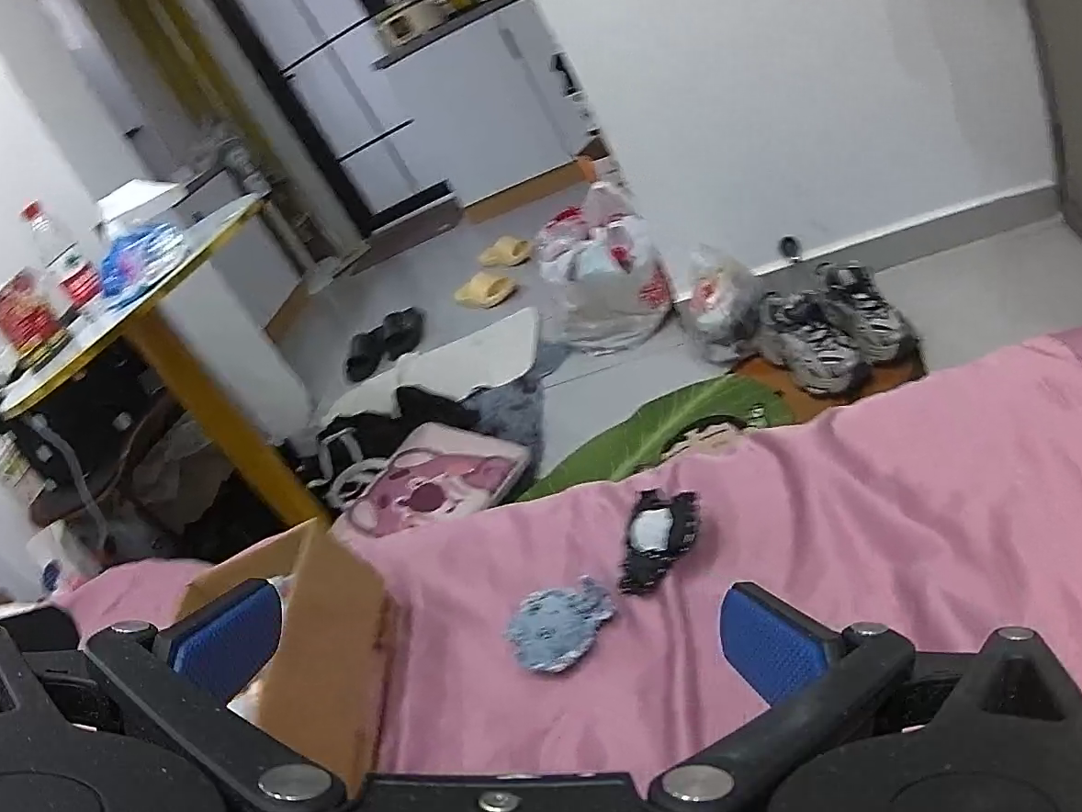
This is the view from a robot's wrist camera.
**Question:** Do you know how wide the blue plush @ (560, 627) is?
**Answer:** About 6.8 cm.

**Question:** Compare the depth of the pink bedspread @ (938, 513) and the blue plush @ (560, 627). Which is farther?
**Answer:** The blue plush.

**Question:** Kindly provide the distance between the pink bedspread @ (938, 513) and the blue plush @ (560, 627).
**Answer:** About 22.8 cm.

